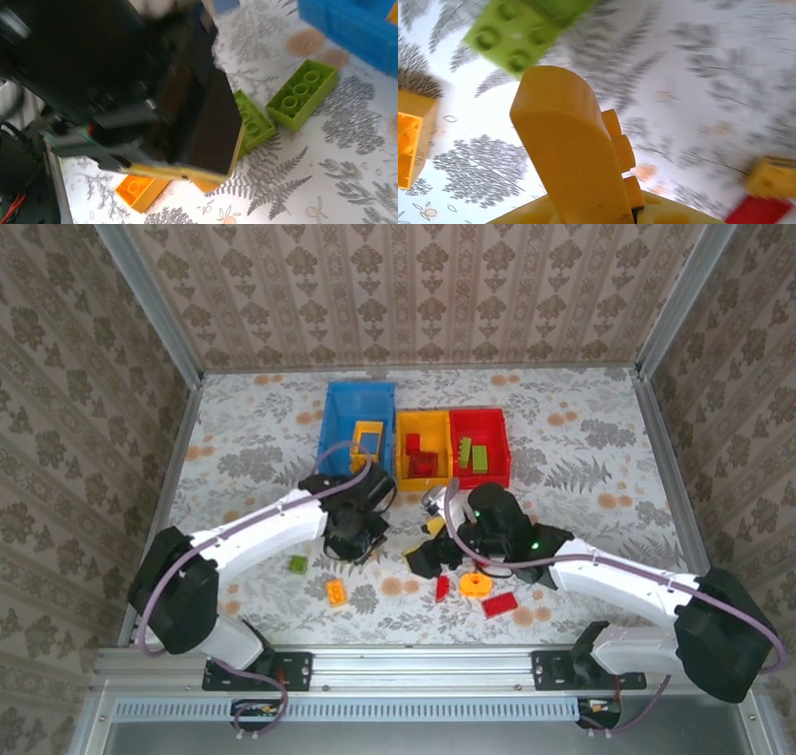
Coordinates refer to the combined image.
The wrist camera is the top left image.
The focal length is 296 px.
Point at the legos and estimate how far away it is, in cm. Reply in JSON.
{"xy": [301, 95], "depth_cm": 25.9}
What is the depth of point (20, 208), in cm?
35.6
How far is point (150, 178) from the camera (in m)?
0.283
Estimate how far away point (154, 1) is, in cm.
13.3
